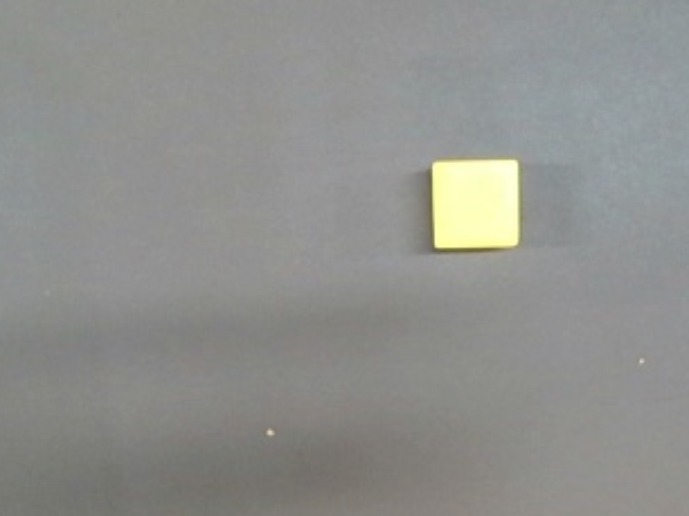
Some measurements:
yellow block visible = true
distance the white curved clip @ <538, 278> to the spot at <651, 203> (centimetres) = not in view
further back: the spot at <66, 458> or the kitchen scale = kitchen scale not found
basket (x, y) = not found
